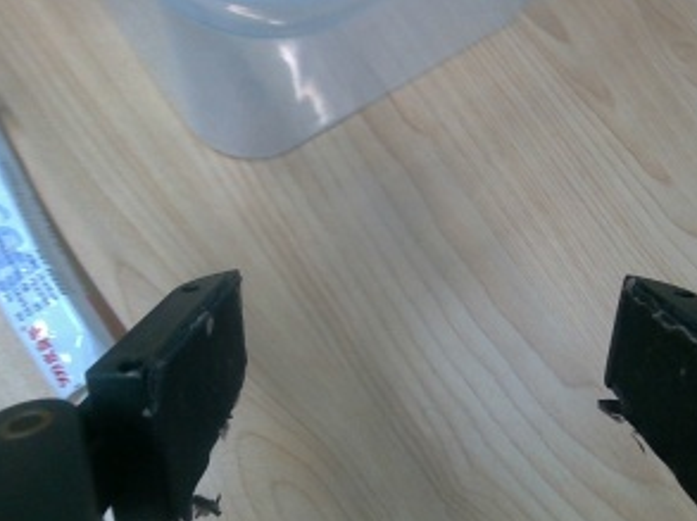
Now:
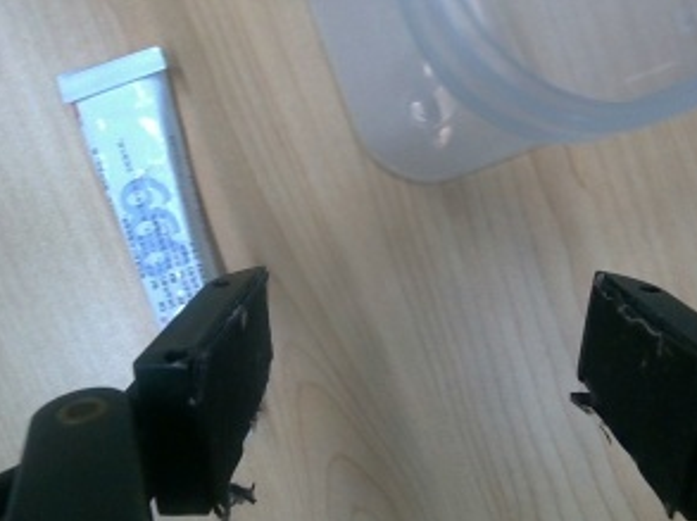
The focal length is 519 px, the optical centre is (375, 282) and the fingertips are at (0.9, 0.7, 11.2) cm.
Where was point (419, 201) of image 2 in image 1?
[265, 175]
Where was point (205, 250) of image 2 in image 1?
[59, 260]
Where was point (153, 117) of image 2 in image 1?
out of view
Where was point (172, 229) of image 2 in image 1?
[16, 242]
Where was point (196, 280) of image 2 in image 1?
[49, 284]
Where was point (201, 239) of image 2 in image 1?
[52, 250]
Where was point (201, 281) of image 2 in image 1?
[56, 284]
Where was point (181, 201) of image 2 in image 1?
[22, 215]
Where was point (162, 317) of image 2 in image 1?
[22, 327]
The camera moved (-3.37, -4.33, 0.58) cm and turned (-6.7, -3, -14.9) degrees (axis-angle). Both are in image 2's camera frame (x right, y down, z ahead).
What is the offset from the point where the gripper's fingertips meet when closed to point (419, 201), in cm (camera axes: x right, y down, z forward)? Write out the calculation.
Match in image 1: (265, 175)
Lens distortion: small
Corrected for the turn = (265, 175) rotated by (6.7, 3, 14.9) degrees = (329, 90)
Disparity in y = 90 − 201 = -111 px
Pixels from centre = 90 − 282 = -192 px
Depth = (focal length × move down − pixels from centre × move ahead) ÷ disparity = (519 × (-4.33) − (-192) × 0.58) ÷ (-111) = (-2247.27 − (-111.36)) ÷ (-111) = -2135.91 ÷ (-111) = 19.2 cm
Right of the camera = (x − centre x) × depth ÷ focal length = (419 − 375) × 19.2 ÷ 519 = 1.6 cm
Down from the camera = (y − centre y) × depth ÷ focal length = (201 − 282) × 19.2 ÷ 519 = -3.0 cm
From the fingertips = (right, down, depth) − fingertips = (1.6, -3.0, 19.2) − (0.9, 0.7, 11.2) = (0.7, -3.7, 8.0) cm
Would the fingertips close on that exact spot? no
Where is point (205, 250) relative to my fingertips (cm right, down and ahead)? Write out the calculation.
Match in image 1: (59, 260)
Lens distortion: small
Corrected for the turn = (59, 260) rotated by (6.7, 3, 14.9) degrees = (113, 124)
Disparity in y = 124 − 250 = -126 px
Pixels from centre = 124 − 282 = -158 px
Depth = (focal length × move down − pixels from centre × move ahead) ÷ disparity = (519 × (-4.33) − (-158) × 0.58) ÷ (-126) = (-2247.27 − (-91.64)) ÷ (-126) = -2155.63 ÷ (-126) = 17.1 cm
Right of the camera = (x − centre x) × depth ÷ focal length = (205 − 375) × 17.1 ÷ 519 = -5.6 cm
Down from the camera = (y − centre y) × depth ÷ focal length = (250 − 282) × 17.1 ÷ 519 = -1.1 cm
From the fingertips = (right, down, depth) − fingertips = (-5.6, -1.1, 17.1) − (0.9, 0.7, 11.2) = (-6.5, -1.8, 5.9) cm
Would the fingertips close on that exact spot? no
